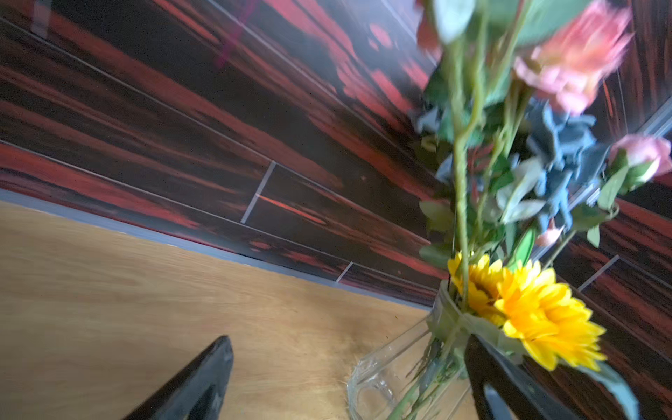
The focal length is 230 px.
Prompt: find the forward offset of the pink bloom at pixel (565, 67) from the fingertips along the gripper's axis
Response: 8.8 centimeters

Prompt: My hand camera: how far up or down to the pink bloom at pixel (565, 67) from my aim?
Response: up 9.7 centimeters

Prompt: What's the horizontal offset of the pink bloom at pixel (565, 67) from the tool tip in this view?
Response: right 12.3 centimeters

